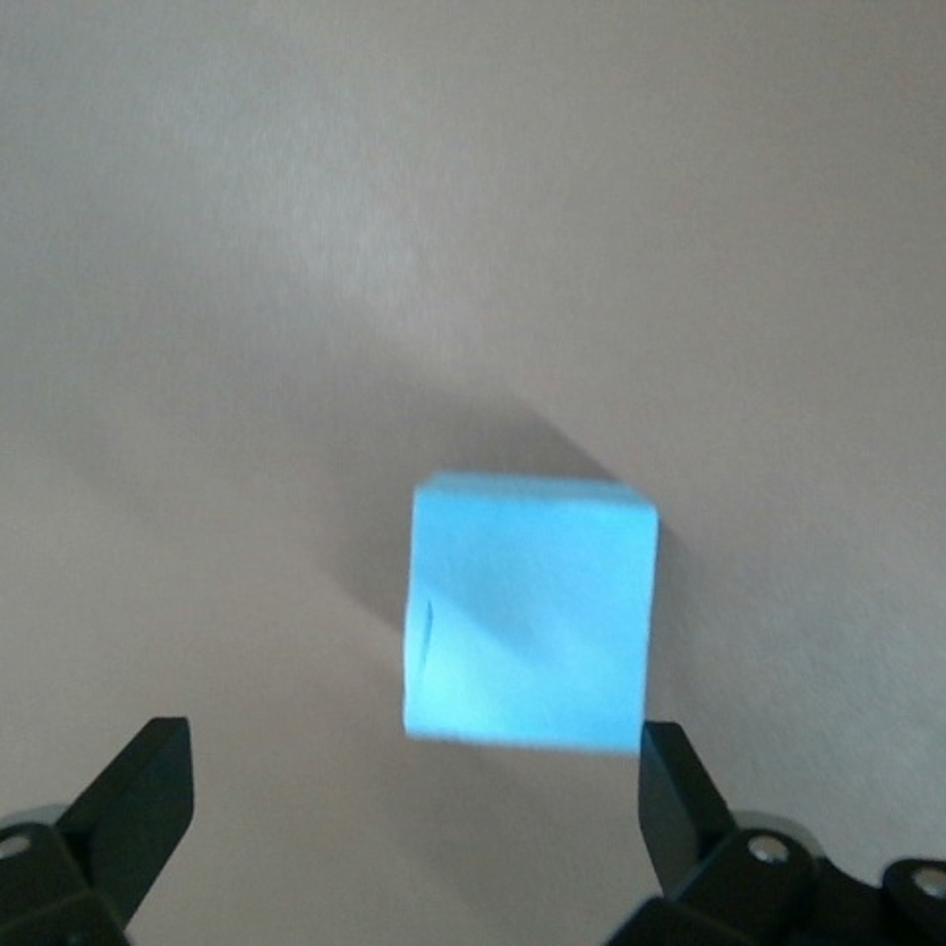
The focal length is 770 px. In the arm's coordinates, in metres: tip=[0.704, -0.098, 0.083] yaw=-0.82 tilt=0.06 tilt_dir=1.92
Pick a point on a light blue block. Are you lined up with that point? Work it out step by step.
Light blue block: pixel (533, 566)
Spot straight below the gripper: (428, 722)
Error right in the image ≈ 0.027 m
Error up in the image ≈ 0.039 m
Image right, in the arm's axes = (cos(yaw), sin(yaw)) = (cos(-0.82), sin(-0.82)) = (0.682, -0.731)
Image up, in the arm's axes = (-sin(yaw), cos(yaw)) = (0.731, 0.682)
Move = error right * image right + error up * image up = 0.027 * (0.682, -0.731) + 0.039 * (0.731, 0.682) = (0.047, 0.007) m
New position = tip + move = (0.704, -0.098) + (0.047, 0.007) = (0.751, -0.091) m
Length of the move = sqrt(0.047^2 + 0.007^2) = 0.048 m
Lined up (within 0.02 m)? 0.048 >= 0.02, so no
